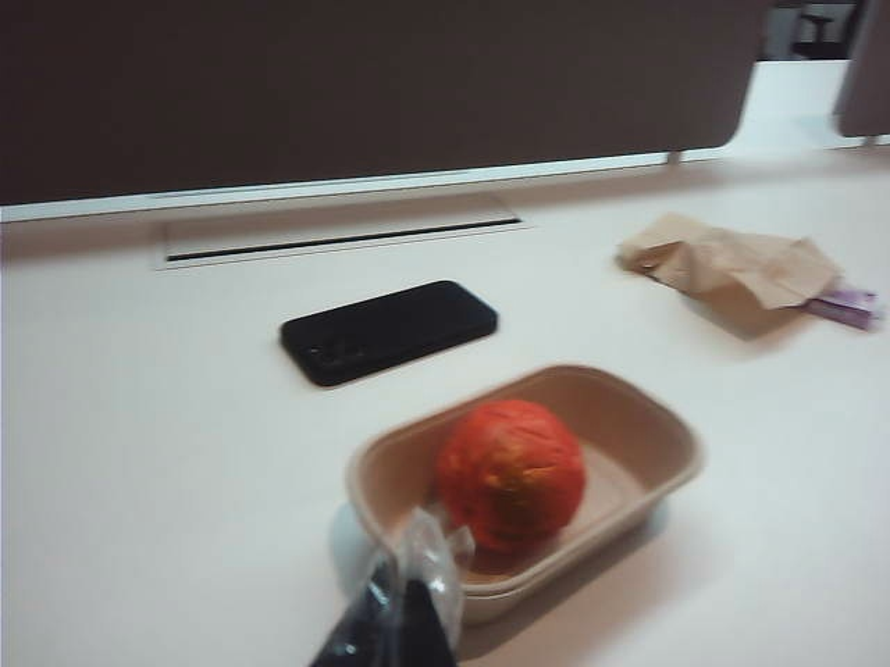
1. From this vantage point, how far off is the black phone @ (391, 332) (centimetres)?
48.6 cm
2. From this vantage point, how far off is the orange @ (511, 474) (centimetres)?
29.3 cm
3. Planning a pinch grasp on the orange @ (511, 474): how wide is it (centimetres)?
7.4 cm
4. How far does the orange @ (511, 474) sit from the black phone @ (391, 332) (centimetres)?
21.9 cm
